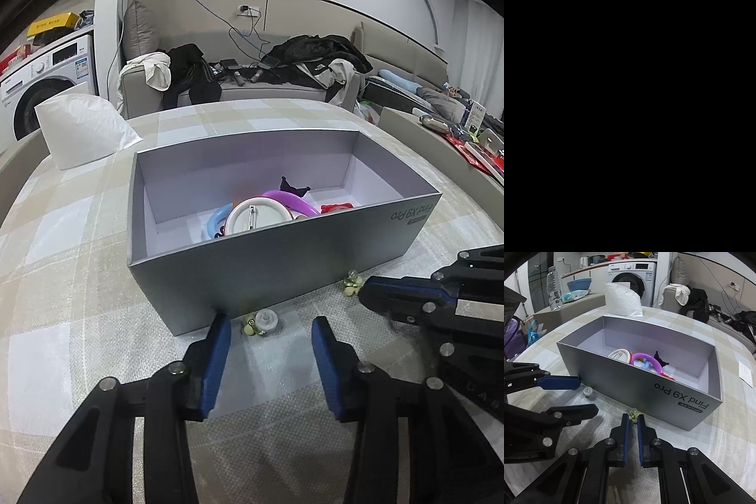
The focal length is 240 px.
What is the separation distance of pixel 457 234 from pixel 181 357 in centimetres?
28.6

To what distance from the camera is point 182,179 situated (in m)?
0.16

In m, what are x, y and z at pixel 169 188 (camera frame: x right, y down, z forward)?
(-0.059, -0.045, 0.158)

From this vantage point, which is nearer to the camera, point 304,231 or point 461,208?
point 304,231

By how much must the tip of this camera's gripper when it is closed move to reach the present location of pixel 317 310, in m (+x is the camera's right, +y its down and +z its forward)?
(0.030, -0.007, 0.007)

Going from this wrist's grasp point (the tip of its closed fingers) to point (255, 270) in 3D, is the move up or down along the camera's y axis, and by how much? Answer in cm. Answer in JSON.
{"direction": "up", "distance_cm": 3.4}

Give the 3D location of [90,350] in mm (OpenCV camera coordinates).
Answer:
(-98, 57, 110)

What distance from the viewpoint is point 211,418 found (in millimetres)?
94

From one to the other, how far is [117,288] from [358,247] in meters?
0.15

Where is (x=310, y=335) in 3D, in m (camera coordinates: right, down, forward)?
(0.032, 0.046, 0.124)

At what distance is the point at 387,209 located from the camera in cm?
10.7

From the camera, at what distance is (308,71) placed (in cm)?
108.9

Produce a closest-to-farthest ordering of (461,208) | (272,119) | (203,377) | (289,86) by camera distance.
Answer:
1. (203,377)
2. (461,208)
3. (272,119)
4. (289,86)

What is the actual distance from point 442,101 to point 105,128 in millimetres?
2035

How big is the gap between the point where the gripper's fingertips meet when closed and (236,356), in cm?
2.4

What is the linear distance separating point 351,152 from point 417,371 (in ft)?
0.61

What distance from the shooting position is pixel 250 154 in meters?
0.16

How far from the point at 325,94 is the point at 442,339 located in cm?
148.6

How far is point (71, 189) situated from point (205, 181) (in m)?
0.20

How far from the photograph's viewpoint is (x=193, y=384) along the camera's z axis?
7.0 centimetres

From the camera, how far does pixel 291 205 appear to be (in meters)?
0.18

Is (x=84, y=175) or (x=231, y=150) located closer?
(x=231, y=150)

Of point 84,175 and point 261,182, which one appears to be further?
point 84,175

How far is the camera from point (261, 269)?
0.340ft

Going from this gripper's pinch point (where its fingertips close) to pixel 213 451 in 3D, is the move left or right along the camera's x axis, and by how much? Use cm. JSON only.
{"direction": "left", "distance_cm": 2.9}

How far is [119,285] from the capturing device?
142 mm

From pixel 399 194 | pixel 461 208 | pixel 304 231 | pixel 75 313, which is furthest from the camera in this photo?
pixel 461 208
